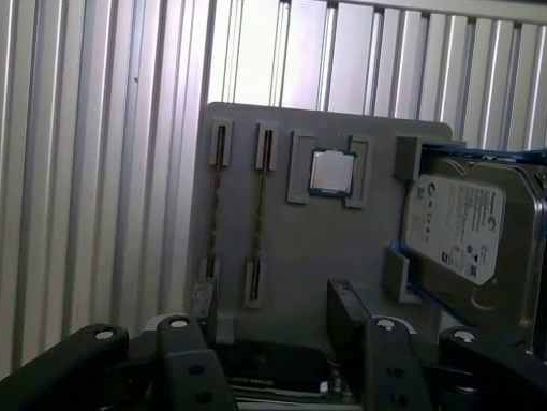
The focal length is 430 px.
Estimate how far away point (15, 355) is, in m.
0.355
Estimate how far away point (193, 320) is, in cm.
10.8
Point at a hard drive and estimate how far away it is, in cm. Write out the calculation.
Pixel: (475, 215)
Edges: (463, 318), (483, 160)
Apparent size = √((483 − 463)² + (318 − 160)²) = 159 px
Real size ≈ 9.7 cm
Distance = focal length × real size / apparent size = 430 × 9.7 / 159 = 26.2 cm
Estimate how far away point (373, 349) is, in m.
0.094
